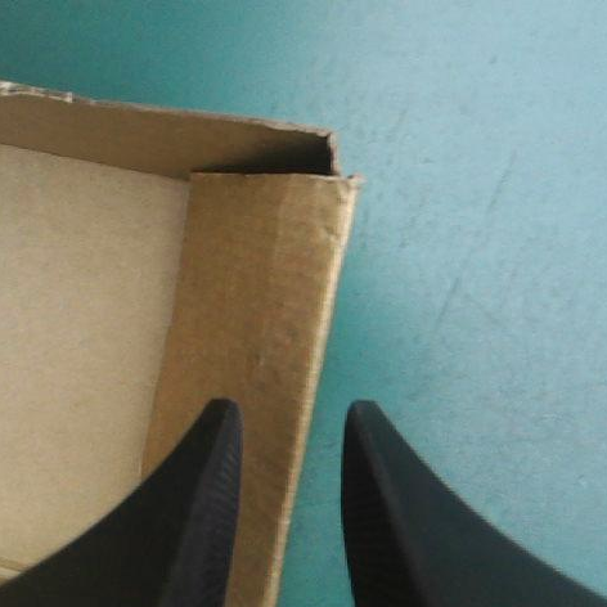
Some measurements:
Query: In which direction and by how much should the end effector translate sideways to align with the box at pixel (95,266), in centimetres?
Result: Left by 7.5 cm
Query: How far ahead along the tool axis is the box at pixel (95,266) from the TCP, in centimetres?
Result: About 12.9 cm
